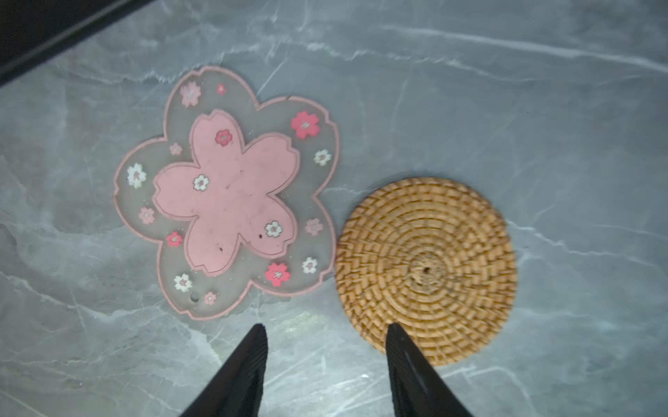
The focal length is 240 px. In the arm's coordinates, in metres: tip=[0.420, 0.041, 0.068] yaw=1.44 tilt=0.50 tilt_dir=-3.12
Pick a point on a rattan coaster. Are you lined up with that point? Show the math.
Rattan coaster: at (427, 267)
Spot straight below the gripper: (331, 288)
Error right in the picture ~ 0.060 m
Error up in the picture ~ 0.014 m
Picture right, in the arm's axes = (cos(yaw), sin(yaw)) = (cos(1.44), sin(1.44)) = (0.130, 0.991)
Picture up, in the arm's axes = (-sin(yaw), cos(yaw)) = (-0.991, 0.130)
Move = error right * picture right + error up * picture up = 0.060 * (0.130, 0.991) + 0.014 * (-0.991, 0.130) = (-0.006, 0.061) m
Target = tip + move = (0.420, 0.041) + (-0.006, 0.061) = (0.414, 0.102) m
Length of the move = sqrt((-0.006)**2 + 0.061**2) = 0.061 m
Lined up (within 0.02 m)? 0.061 >= 0.02, so no
